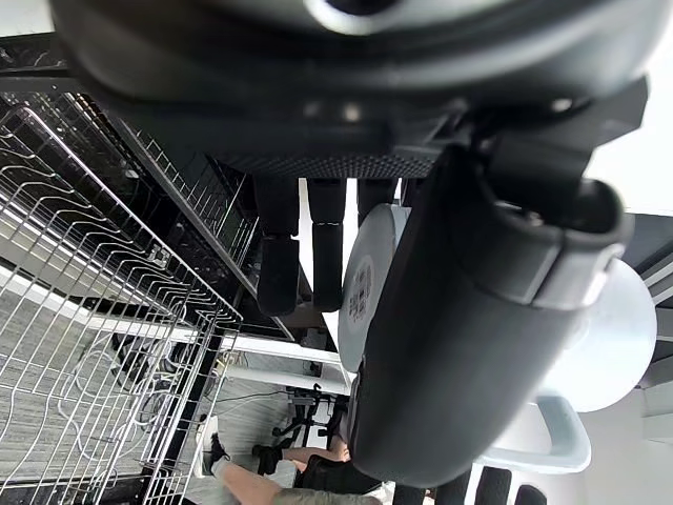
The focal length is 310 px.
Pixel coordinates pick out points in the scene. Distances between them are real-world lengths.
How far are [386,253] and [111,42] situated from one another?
79 millimetres

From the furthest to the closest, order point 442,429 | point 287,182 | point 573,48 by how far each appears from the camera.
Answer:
point 287,182 > point 442,429 > point 573,48

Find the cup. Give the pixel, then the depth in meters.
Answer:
(615, 342), 0.125 meters

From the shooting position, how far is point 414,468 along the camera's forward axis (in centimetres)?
6.9

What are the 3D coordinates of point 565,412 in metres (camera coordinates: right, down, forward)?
(0.088, 0.060, 0.129)

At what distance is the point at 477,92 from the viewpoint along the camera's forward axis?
42 mm

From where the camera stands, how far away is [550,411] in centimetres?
13.1

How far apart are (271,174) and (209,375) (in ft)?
2.211

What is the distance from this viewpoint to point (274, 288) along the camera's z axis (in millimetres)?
145

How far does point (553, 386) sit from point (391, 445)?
0.098 metres

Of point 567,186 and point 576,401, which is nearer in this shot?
point 567,186

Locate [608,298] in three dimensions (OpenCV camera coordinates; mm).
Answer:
(103, 12, 126)

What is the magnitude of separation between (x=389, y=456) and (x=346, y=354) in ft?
0.204

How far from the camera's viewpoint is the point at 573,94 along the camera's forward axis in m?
0.042

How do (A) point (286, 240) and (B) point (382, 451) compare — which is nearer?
(B) point (382, 451)

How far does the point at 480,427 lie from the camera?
2.31 inches

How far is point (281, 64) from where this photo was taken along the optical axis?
4.0cm

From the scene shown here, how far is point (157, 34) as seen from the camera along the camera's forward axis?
38 mm
